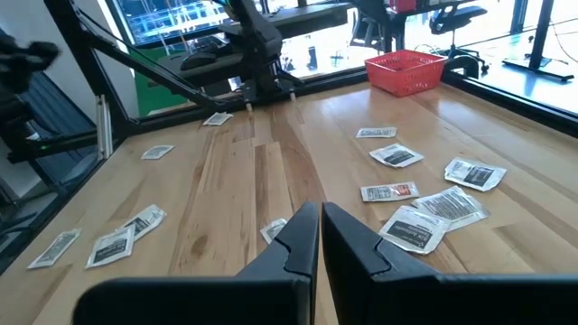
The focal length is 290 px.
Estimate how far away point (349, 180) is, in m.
0.378
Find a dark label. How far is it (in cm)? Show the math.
Pixel: (402, 230)
Opposite edges: (393, 225), (427, 241)
Size in pixels = sqrt((427 - 393)**2 + (241 - 225)**2) = 38 px
Physical size ~ 3.4 cm
Distance from the camera = focal length * physical size / size in pixels = 290 * 3.4 / 38 = 25.9 cm
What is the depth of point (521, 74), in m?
2.919
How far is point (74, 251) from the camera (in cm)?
35.9
